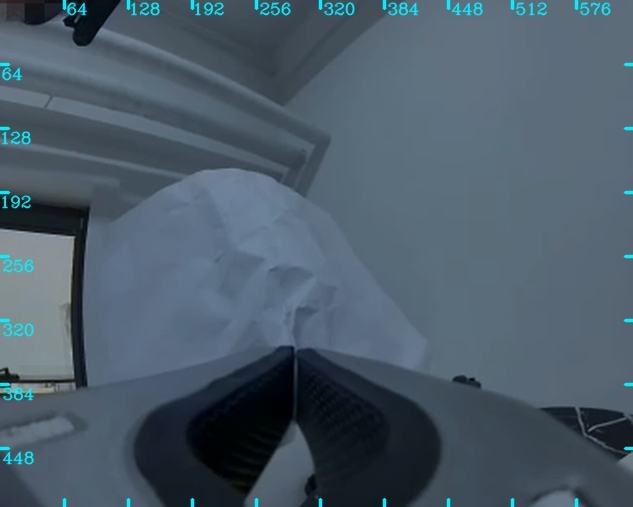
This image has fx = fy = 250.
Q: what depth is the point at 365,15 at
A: About 1032 millimeters.
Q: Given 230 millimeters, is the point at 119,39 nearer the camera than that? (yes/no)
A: No.
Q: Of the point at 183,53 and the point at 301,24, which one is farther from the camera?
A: The point at 301,24.
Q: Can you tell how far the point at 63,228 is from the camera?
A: About 797 millimeters.
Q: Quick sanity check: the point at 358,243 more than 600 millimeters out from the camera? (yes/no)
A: Yes.
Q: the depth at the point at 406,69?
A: About 917 millimeters.
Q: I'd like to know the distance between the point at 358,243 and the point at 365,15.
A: About 1269 millimeters.
